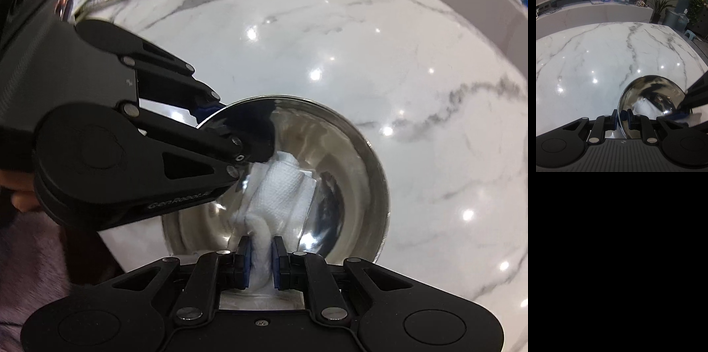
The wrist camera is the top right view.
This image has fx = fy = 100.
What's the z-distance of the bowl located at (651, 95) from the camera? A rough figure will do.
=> Depth: 193mm.
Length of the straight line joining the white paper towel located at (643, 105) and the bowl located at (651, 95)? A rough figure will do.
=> My estimate is 28mm.
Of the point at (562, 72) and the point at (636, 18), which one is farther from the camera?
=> The more distant is the point at (636, 18).
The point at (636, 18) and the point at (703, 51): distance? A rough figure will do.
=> Straight line: 1536mm.
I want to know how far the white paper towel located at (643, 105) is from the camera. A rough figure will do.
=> It's 188mm away.
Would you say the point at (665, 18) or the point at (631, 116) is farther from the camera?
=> I think the point at (665, 18).
